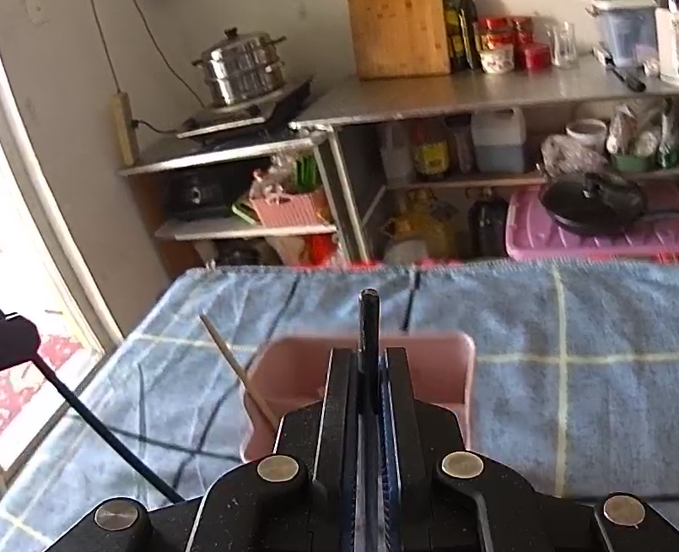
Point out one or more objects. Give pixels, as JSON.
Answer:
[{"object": "black chopstick", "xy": [367, 322]}, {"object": "wooden chopstick", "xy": [219, 342]}]

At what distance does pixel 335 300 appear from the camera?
2.095ft

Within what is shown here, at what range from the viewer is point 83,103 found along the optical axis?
1.407m

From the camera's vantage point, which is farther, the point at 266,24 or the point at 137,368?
the point at 266,24

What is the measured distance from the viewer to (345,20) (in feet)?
5.093

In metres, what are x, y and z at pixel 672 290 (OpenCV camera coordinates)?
(0.354, 0.022, 0.473)

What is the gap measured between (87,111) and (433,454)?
5.413 ft

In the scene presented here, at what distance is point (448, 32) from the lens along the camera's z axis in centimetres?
141.8

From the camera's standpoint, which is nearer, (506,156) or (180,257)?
(506,156)

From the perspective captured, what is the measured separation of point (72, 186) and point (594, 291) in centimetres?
143.9

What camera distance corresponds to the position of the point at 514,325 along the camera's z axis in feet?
1.694

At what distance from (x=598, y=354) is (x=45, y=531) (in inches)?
22.48

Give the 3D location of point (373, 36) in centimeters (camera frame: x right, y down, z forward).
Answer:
(10.1, -74.3, 149.8)

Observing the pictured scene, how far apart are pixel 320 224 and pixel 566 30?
0.900m

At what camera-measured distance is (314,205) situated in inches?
56.47

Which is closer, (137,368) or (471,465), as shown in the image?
(471,465)

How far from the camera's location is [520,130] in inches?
56.45

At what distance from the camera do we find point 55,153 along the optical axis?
1347 mm
